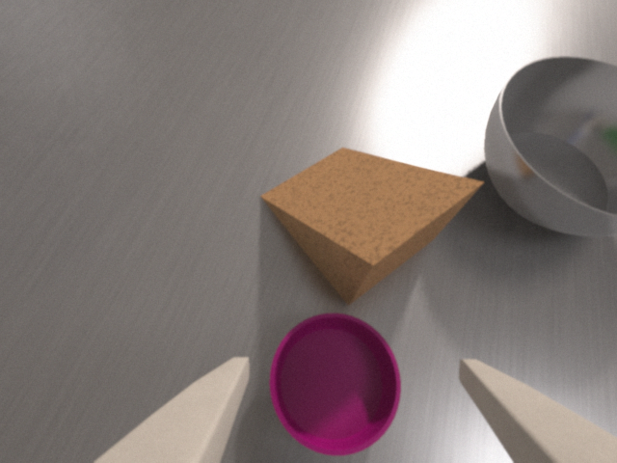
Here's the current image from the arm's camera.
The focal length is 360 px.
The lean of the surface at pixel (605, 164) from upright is 39 deg.
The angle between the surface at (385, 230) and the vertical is 54 deg.
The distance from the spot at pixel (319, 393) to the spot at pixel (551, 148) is 8.4 inches.
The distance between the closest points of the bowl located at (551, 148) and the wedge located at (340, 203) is 1.3 inches.
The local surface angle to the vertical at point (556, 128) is 39 deg.
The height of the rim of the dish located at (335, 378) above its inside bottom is 0.6 inches.
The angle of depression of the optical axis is 64 deg.
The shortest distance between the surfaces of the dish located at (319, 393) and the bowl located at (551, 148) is 4.0 inches.
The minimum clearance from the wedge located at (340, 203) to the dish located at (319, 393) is 0.4 inches.
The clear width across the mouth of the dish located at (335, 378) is 2.1 inches.
